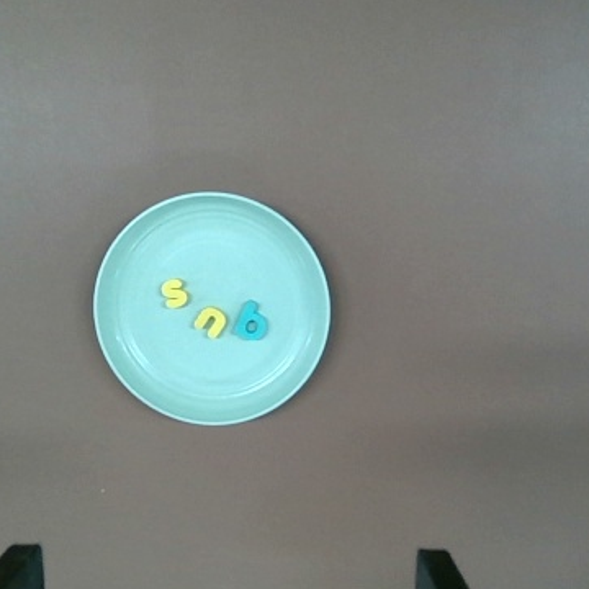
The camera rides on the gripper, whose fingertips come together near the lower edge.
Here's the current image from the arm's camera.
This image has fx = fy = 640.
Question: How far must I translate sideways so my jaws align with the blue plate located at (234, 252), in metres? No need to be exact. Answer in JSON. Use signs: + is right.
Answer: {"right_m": -0.02}

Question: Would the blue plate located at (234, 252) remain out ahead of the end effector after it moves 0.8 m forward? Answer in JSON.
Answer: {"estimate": false}

